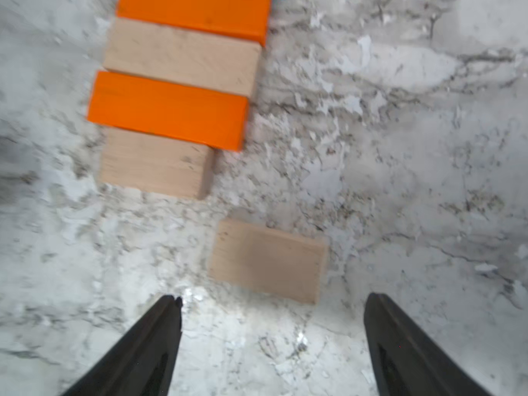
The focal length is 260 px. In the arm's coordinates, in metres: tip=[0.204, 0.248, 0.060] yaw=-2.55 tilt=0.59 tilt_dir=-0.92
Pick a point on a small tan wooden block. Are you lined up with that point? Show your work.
Small tan wooden block: at (267, 259)
Spot straight below the gripper: (269, 280)
Error right in the picture ≈ -0.001 m
Error up in the picture ≈ 0.009 m
Picture right, in the arm's axes = (cos(yaw), sin(yaw)) = (cos(-2.55), sin(-2.55)) = (-0.830, -0.558)
Picture up, in the arm's axes = (-sin(yaw), cos(yaw)) = (0.558, -0.830)
Move = error right * picture right + error up * picture up = -0.001 * (-0.830, -0.558) + 0.009 * (0.558, -0.830) = (0.006, -0.007) m
Target = tip + move = (0.204, 0.248) + (0.006, -0.007) = (0.210, 0.241) m
Distance to move = sqrt(0.006^2 + (-0.007)^2) = 0.009 m
Lined up (within 0.02 m)? 0.009 < 0.02, so yes
